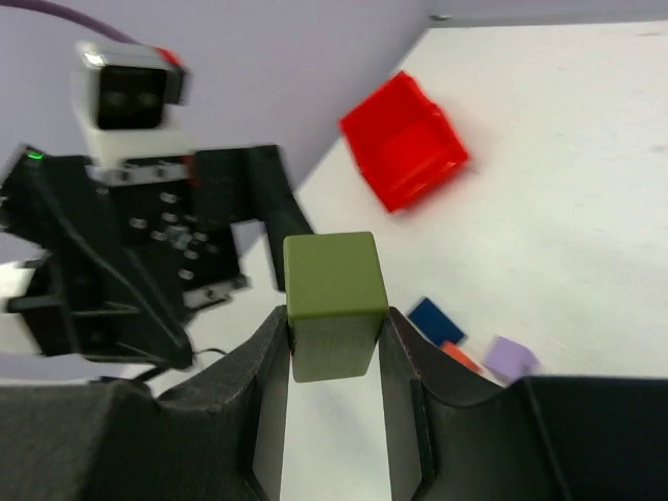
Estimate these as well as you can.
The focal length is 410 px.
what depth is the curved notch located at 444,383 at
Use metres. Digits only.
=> 0.077
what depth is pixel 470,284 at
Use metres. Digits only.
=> 0.415
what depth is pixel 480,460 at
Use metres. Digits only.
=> 0.047
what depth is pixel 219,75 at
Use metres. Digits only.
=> 0.619
